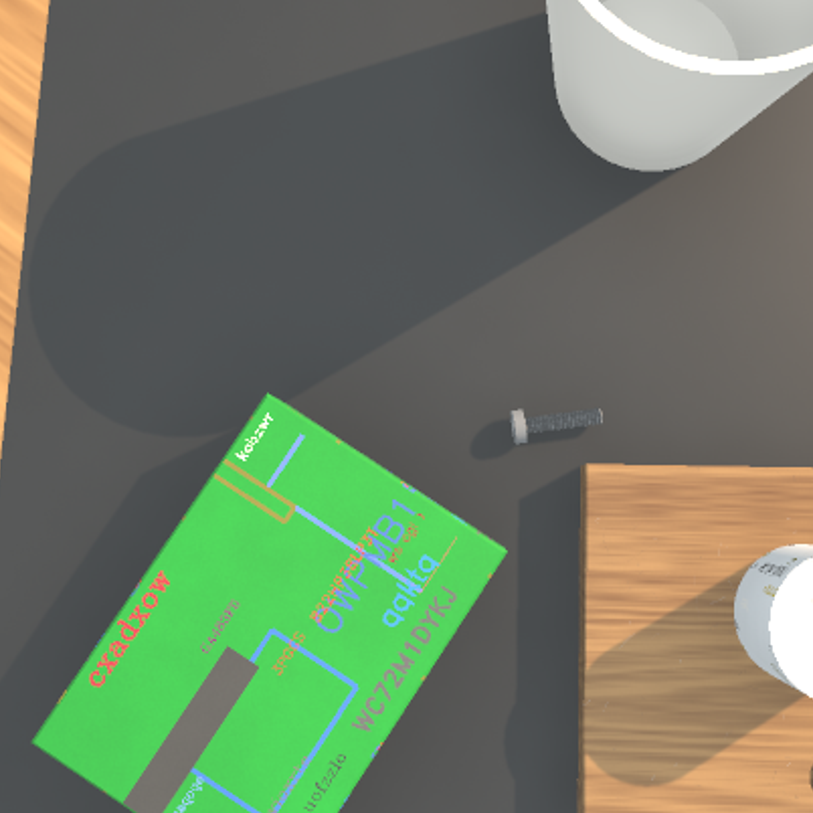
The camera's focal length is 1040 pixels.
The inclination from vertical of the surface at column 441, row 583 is 90°.
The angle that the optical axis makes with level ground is 84°.
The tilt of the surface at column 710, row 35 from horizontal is 0°.
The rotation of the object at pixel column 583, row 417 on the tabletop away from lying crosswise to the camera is 7°.
